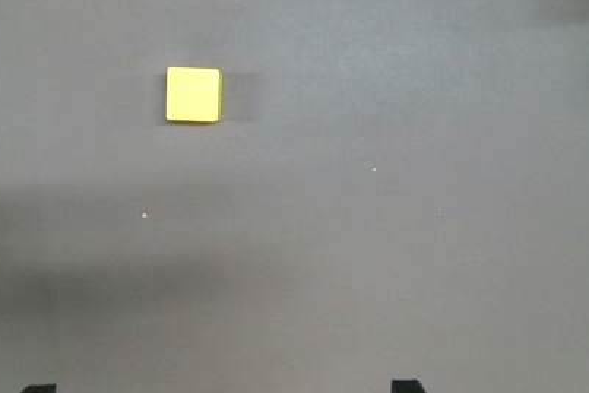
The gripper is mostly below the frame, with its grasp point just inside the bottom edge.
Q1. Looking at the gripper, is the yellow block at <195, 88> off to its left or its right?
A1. left

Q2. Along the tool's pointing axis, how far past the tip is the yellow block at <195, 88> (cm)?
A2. 37.8 cm

